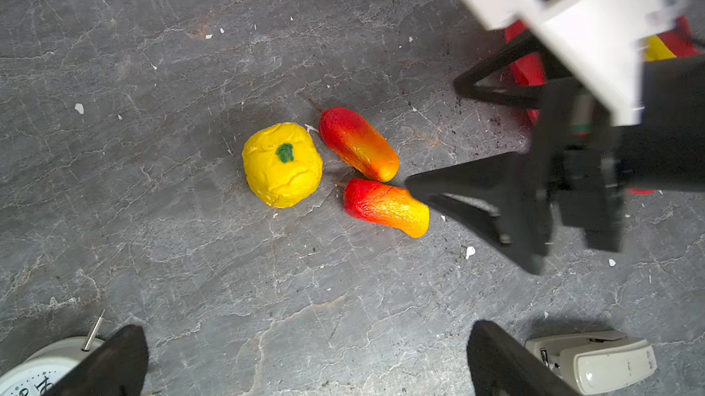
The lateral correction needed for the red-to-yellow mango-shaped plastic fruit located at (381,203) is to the right.
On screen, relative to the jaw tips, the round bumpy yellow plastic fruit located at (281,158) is higher.
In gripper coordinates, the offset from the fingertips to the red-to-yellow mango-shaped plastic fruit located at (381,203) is 64 mm to the right, 74 mm down and 178 mm forward.
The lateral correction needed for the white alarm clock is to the left.
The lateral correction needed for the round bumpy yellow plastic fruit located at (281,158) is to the left.
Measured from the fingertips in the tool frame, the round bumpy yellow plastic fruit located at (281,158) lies 18 mm to the left, 25 mm down and 161 mm forward.
